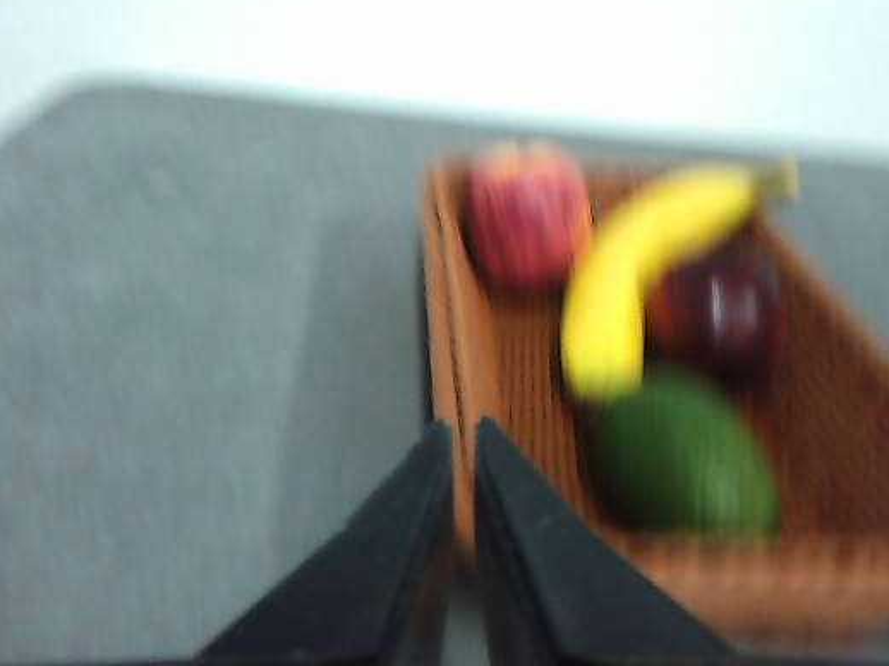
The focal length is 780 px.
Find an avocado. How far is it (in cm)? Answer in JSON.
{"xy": [683, 455], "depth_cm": 29.1}
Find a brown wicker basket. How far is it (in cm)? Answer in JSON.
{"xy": [469, 357], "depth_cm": 31.2}
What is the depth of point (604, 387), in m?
0.34
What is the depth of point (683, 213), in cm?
43.1
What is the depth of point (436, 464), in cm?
10.4
